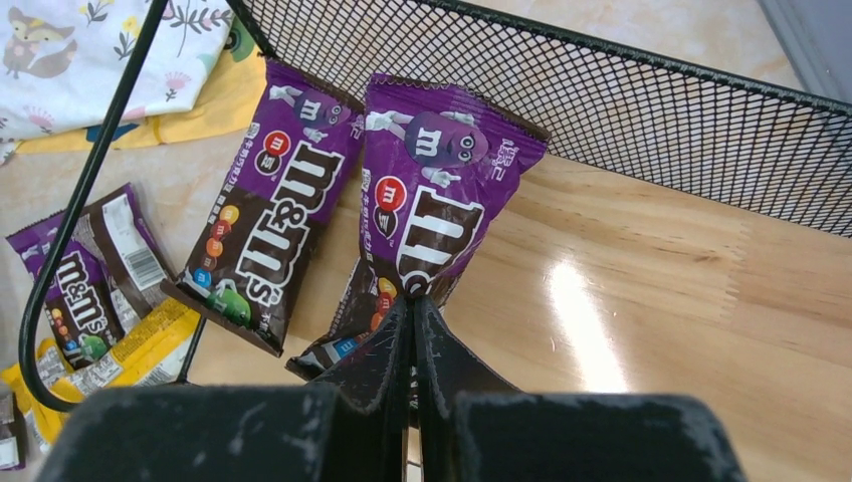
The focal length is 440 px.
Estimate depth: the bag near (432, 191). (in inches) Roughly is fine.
That's 5 inches.
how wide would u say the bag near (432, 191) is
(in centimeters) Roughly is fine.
Somewhere near 5 centimeters.
